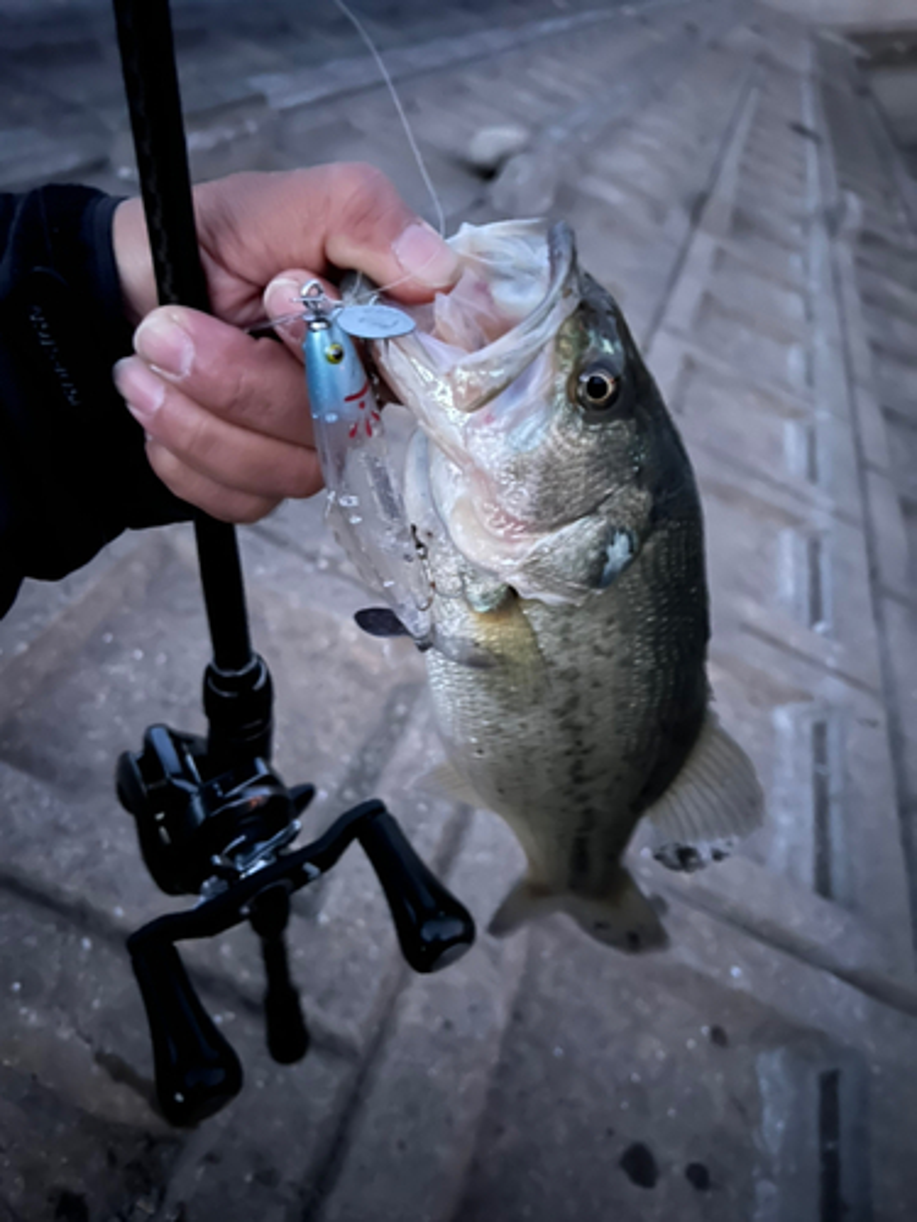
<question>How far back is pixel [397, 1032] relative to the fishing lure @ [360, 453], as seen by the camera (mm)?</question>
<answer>158 millimeters.</answer>
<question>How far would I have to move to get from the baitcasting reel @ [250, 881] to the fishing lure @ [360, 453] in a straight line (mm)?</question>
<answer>119 millimeters.</answer>
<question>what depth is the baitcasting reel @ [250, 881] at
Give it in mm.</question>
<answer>321 millimeters.</answer>
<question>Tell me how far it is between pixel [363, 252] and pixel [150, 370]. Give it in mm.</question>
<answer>62 millimeters.</answer>
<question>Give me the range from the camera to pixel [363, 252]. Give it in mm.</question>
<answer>306 millimeters.</answer>
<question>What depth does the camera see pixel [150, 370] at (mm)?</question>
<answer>303 millimeters.</answer>
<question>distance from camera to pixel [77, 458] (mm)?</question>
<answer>343 millimeters.</answer>
